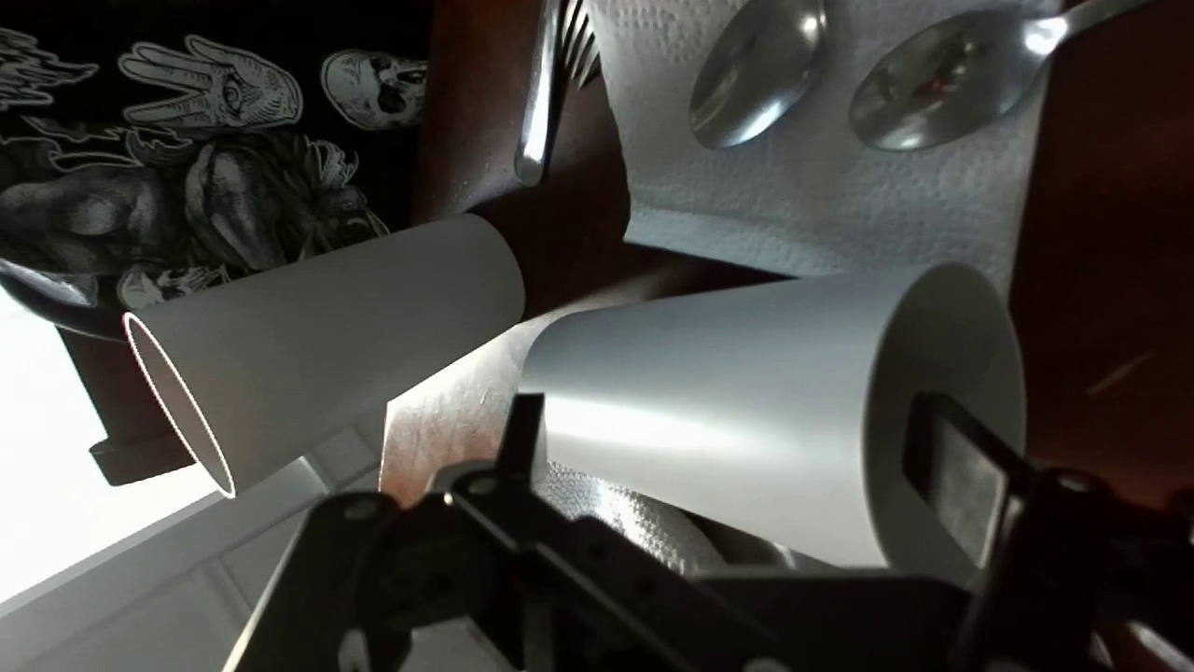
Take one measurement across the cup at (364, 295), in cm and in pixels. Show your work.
Physical size ~ 18.0 cm
Edges: (166, 413), (486, 223)
Apparent size = sqrt((486 - 166)**2 + (413 - 223)**2) = 372 px
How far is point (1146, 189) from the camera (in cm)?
16.8
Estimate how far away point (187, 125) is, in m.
0.383
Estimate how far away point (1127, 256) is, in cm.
17.7
